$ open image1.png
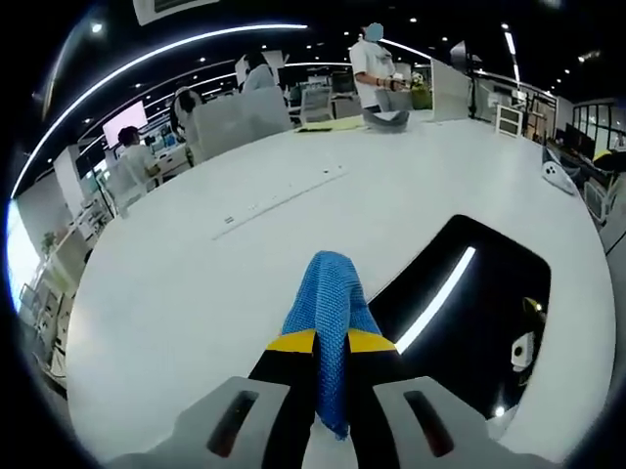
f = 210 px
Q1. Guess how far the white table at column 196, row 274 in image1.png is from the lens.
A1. About 8.4 inches from the camera.

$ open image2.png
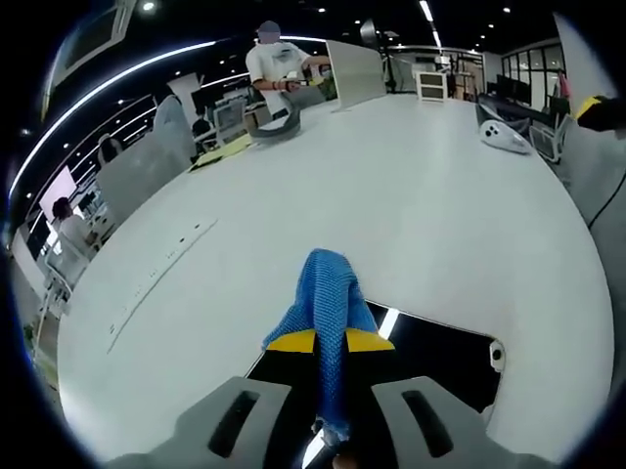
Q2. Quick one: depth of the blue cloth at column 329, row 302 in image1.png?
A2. Roughly 4.5 inches.

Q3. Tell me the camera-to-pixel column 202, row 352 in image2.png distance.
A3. The camera is 5.3 inches from pixel column 202, row 352 in image2.png.

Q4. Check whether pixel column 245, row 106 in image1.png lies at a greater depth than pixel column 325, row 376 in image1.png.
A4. Yes

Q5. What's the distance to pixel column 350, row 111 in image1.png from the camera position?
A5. Roughly 145.0 inches from the viewpoint.

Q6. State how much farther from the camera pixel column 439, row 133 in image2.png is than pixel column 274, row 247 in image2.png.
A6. 7.3 inches.

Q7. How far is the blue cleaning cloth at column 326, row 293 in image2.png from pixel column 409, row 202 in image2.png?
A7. Around 6.4 inches, point to point.

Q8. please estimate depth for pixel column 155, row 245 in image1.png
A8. Somewhere near 10.9 inches.

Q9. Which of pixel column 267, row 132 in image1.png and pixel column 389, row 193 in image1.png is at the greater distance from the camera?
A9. pixel column 267, row 132 in image1.png

